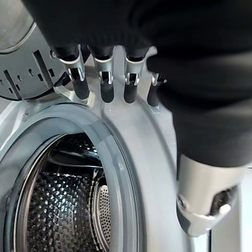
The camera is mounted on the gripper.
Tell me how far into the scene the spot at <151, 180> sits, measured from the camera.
The camera is 15.5cm from the spot at <151, 180>.

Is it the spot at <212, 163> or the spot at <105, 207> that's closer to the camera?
Looks like the spot at <212, 163>.

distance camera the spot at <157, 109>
About 17.9cm.

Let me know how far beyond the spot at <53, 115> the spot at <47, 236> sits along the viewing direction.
The spot at <47, 236> is farther by 16.0cm.

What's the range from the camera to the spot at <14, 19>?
It's about 23.7cm away.

